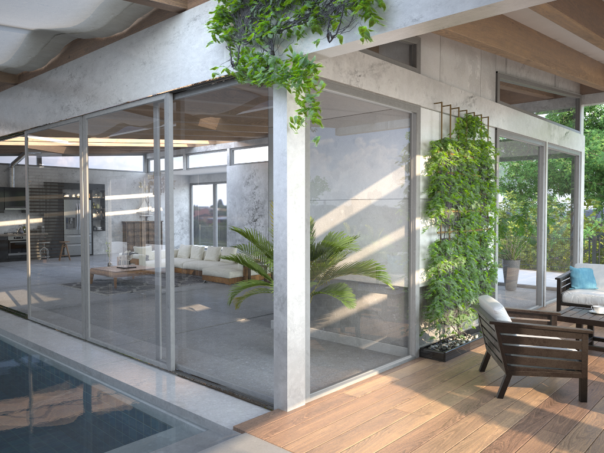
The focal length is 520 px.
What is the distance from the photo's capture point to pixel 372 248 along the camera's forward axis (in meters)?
4.96

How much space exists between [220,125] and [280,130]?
86cm

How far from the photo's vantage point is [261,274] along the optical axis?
4.36 meters

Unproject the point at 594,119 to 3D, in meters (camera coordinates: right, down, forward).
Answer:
(9.45, -3.46, 16.88)

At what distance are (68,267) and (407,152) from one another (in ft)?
14.6

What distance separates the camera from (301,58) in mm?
3678

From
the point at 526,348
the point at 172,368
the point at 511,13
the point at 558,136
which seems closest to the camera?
the point at 526,348

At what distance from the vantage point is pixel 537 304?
8.36 m

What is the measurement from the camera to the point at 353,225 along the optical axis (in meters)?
4.73

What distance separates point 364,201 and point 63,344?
13.2ft

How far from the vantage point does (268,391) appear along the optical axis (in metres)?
4.33

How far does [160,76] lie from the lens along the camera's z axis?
512 centimetres

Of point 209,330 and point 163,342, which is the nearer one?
point 209,330

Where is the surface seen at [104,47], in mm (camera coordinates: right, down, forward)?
(-2211, -2006, 5862)

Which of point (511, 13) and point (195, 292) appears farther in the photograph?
point (511, 13)

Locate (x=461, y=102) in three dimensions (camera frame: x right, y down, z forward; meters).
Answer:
(1.87, -1.45, 6.13)

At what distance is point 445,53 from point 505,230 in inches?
109

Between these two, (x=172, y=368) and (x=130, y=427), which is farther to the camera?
(x=172, y=368)

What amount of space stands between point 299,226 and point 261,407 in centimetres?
150

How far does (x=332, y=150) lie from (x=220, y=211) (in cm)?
114

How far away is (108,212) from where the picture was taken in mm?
5928

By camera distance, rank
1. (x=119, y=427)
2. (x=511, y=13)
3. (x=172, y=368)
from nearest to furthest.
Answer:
(x=119, y=427), (x=172, y=368), (x=511, y=13)

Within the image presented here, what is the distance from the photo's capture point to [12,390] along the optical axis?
4810 mm
